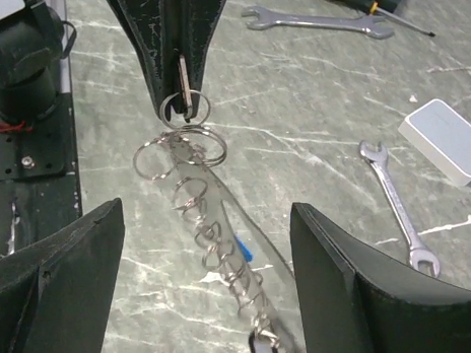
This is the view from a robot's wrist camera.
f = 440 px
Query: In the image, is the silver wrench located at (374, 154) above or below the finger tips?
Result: In the image, the silver wrench located at (374, 154) is above the finger tips.
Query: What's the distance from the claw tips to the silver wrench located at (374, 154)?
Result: 16.5 inches from the fingertips.
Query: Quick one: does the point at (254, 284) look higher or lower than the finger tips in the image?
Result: The point at (254, 284) is lower in the image.
